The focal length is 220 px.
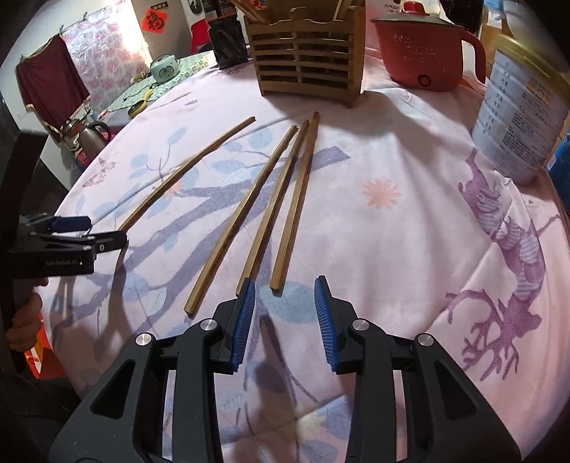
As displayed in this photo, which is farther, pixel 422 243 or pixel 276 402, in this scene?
pixel 422 243

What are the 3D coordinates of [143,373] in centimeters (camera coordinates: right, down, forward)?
(-4.3, 4.4, 4.5)

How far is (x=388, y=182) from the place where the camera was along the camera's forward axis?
174 millimetres

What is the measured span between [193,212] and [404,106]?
0.303 metres

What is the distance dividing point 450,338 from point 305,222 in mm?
139

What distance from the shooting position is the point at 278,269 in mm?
146

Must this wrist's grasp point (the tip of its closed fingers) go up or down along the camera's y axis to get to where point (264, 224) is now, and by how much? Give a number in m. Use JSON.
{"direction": "up", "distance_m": 0.039}

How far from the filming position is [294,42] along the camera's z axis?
0.196 m

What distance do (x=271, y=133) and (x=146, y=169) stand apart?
16.4 cm

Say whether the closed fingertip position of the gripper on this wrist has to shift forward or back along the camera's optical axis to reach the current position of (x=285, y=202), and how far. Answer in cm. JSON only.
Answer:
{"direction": "forward", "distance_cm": 4.7}

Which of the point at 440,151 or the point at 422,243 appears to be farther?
the point at 440,151

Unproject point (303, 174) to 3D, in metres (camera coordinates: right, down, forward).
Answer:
(0.016, -0.047, 0.191)

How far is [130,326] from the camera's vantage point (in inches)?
5.19

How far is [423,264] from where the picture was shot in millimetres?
134

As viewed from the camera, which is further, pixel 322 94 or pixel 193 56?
pixel 193 56

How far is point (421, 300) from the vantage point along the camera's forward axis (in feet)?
0.397

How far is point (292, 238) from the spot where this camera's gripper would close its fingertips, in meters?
0.041

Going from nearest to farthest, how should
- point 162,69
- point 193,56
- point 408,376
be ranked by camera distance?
1. point 408,376
2. point 162,69
3. point 193,56

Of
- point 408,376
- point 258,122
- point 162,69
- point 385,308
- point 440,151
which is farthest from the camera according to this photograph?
point 162,69

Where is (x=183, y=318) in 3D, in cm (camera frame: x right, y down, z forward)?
(-7.2, 6.5, 13.4)

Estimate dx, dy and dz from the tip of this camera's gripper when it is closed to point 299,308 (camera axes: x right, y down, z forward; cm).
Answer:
(0.8, 1.5, 0.3)

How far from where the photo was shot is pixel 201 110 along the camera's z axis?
0.959 ft

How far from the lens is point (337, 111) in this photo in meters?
0.243

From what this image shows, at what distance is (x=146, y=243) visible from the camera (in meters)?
0.172

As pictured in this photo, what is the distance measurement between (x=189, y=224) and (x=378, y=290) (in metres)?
0.158

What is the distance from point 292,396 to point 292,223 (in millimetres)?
121

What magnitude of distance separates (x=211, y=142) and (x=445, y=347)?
299 mm
